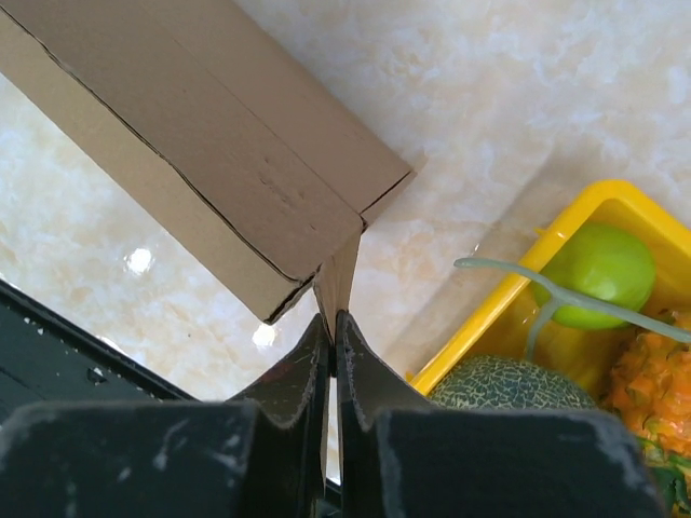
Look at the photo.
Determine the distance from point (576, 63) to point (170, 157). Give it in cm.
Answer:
The distance is about 28.7cm.
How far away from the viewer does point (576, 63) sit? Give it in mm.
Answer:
About 299mm from the camera.
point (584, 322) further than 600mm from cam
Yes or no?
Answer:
no
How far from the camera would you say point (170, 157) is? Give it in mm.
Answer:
It's about 165mm away.
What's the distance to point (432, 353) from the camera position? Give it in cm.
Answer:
The camera is 34.8cm from point (432, 353).
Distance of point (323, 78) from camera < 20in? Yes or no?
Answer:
yes
